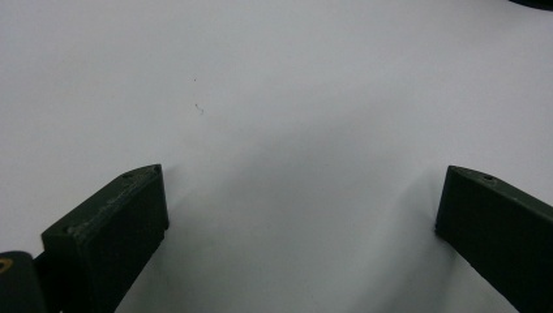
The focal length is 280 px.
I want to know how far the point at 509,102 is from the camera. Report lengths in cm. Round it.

I'd estimate 12 cm.

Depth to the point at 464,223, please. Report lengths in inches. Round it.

3 in.

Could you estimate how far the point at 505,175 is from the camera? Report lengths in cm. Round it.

I'd estimate 11 cm.

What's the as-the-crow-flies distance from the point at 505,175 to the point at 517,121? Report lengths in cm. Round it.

approx 3 cm

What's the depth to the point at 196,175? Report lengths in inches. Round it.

It's 4 in away.

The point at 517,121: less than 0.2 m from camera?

Yes.

